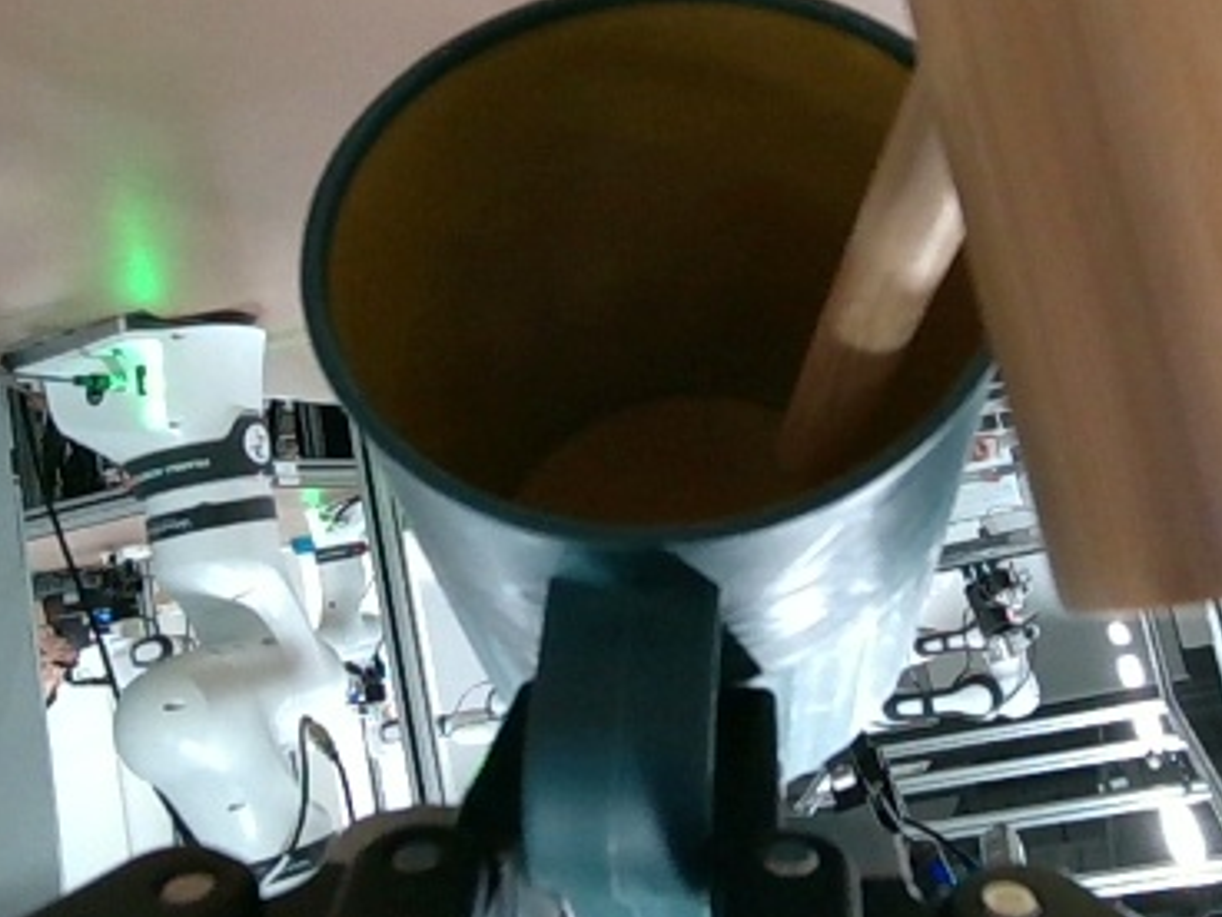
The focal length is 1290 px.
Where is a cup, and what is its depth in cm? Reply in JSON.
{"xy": [642, 370], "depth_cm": 22.8}
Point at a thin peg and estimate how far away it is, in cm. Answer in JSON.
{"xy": [884, 257], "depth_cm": 12.3}
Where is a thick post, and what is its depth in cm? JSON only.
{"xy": [1143, 71], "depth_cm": 7.6}
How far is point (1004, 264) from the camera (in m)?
0.083
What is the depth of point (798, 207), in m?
0.204
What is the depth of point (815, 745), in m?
0.180
